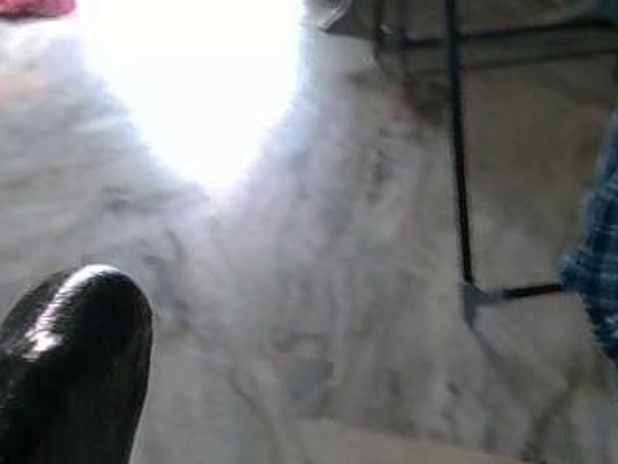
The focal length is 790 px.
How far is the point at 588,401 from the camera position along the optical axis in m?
0.956

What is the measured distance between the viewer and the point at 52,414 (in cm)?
7.1

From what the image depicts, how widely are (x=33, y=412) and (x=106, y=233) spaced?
1.272 meters

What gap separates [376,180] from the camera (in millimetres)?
1348

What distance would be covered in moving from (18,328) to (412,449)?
0.899m

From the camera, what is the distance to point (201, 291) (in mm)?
1177

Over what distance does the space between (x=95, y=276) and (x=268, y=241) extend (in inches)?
45.59

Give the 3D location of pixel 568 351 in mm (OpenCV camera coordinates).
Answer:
(351, 161, 1021)

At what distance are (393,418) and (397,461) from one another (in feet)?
0.203

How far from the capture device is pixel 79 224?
1329 mm

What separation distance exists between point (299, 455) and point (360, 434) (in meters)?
0.080

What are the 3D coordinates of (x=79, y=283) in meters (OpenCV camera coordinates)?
(-0.026, 0.006, 0.092)

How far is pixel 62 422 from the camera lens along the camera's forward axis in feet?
0.237

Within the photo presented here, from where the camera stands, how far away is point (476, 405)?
3.182 feet

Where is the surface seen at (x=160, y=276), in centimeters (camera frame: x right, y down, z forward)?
(-22.5, 6.9, 121.2)

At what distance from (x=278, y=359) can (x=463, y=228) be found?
306mm

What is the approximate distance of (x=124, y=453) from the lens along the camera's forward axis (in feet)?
0.311

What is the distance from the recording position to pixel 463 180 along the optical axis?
39.61 inches
